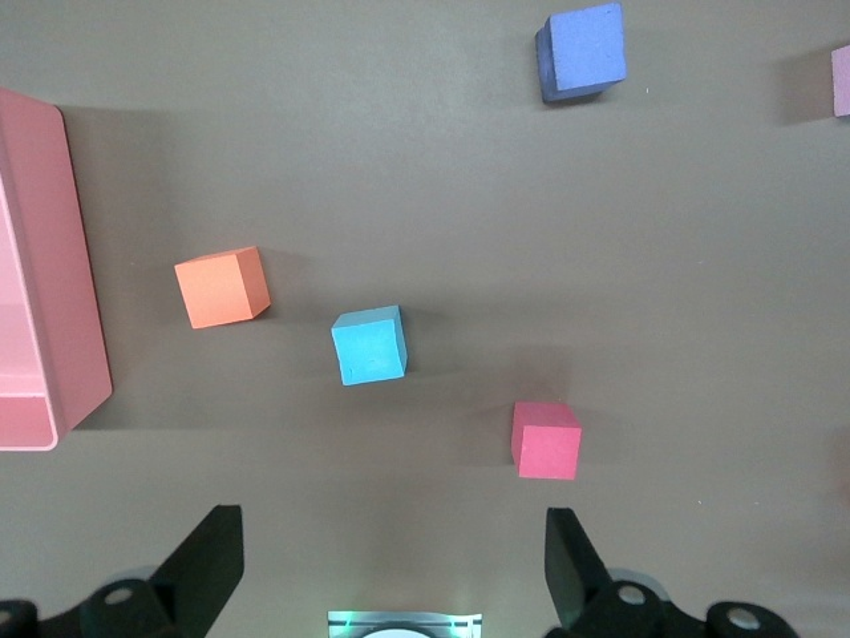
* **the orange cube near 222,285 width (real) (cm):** 7.7
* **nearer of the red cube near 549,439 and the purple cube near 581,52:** purple cube
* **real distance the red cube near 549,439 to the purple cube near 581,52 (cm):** 35.2
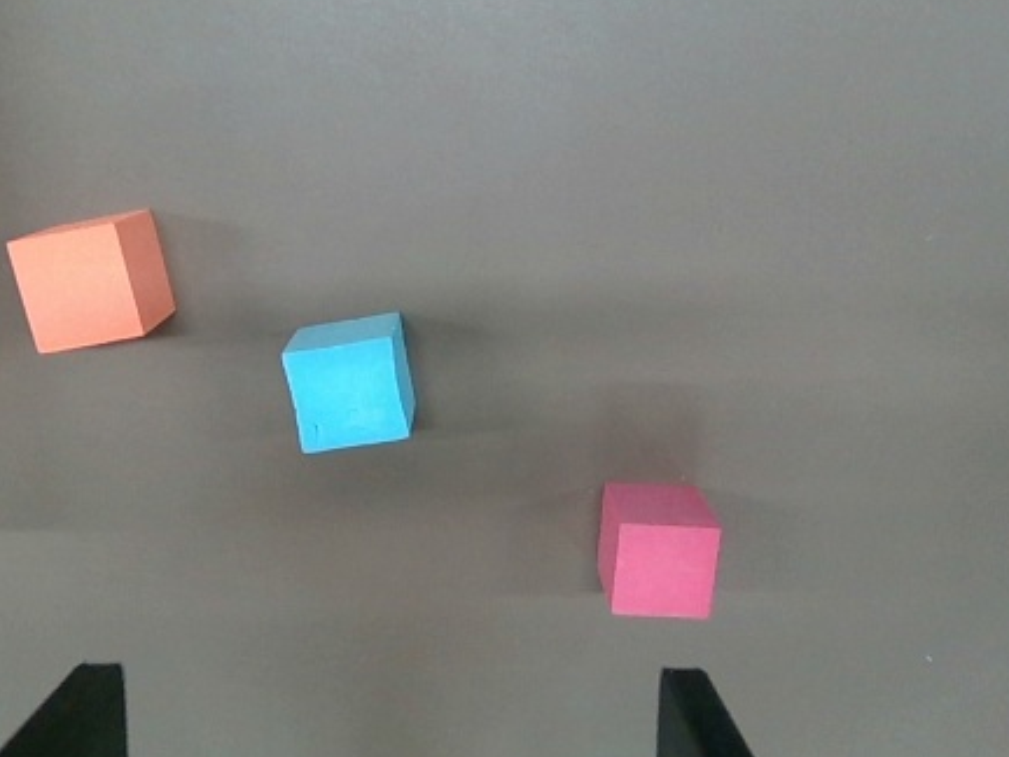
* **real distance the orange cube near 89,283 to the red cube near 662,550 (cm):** 34.7
